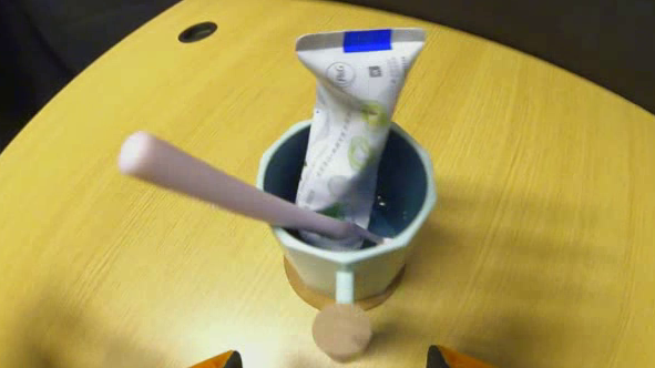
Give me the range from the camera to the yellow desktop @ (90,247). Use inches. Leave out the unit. 11.9
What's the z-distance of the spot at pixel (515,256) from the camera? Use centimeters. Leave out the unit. 25.2
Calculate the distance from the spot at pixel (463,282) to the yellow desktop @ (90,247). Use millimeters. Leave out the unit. 353
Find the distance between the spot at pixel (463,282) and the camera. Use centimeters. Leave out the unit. 24.5
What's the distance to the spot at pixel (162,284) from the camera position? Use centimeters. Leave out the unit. 26.9
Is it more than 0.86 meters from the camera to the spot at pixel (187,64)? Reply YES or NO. NO.
